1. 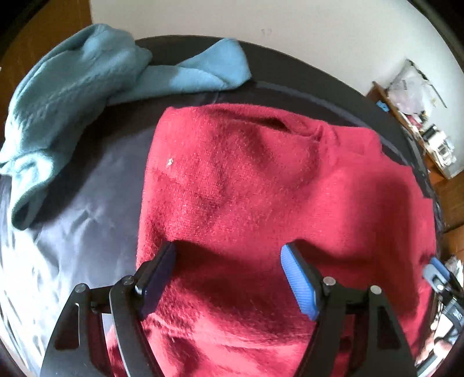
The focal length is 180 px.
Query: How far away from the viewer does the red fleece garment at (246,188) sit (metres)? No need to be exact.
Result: Maybe 0.13 metres.
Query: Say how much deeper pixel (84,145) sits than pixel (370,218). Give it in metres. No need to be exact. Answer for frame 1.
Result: My estimate is 0.03 metres.
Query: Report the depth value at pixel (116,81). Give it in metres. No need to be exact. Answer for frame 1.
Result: 0.15 metres, roughly.
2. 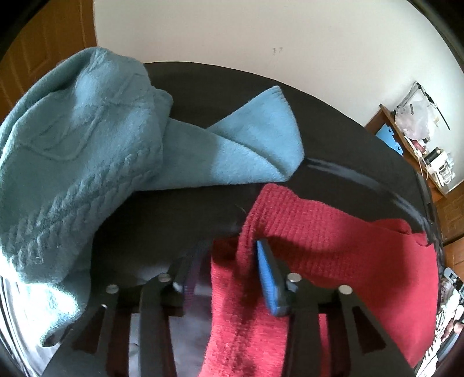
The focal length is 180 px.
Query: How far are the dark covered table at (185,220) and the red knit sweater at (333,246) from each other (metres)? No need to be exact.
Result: Roughly 0.13 metres in a straight line.
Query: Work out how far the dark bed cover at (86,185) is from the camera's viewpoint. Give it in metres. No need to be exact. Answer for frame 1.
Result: Estimated at 0.13 metres.
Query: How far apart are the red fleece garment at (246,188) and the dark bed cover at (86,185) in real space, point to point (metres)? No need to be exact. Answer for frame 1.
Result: Looks like 0.15 metres.
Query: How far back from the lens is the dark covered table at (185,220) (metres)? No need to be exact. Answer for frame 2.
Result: 0.15 metres or so.
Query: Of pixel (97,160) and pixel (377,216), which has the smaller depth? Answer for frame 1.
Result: Pixel (377,216) is closer to the camera.
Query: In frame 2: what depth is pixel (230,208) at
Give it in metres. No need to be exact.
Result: Around 0.16 metres.
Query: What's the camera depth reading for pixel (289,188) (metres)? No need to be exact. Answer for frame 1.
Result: It's about 0.13 metres away.
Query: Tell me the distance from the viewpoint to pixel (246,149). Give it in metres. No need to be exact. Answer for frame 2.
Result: Estimated at 0.17 metres.
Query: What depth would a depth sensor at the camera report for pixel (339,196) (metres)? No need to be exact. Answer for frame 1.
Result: 0.13 metres, roughly.
